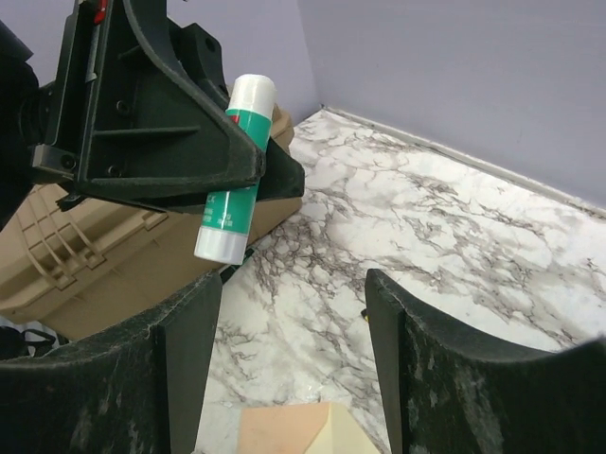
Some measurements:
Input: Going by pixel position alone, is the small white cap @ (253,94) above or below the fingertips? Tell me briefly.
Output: In the frame, the small white cap @ (253,94) is above the fingertips.
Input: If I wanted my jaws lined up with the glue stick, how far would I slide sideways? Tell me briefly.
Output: Roughly 2.5 centimeters left for the glue stick.
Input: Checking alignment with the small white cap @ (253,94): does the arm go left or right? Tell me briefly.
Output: Hmm, left.
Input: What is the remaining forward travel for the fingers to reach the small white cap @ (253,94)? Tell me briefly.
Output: Around 5.3 centimeters to go.
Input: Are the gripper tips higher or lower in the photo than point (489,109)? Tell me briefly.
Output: In the photo, the gripper tips appear lower than point (489,109).
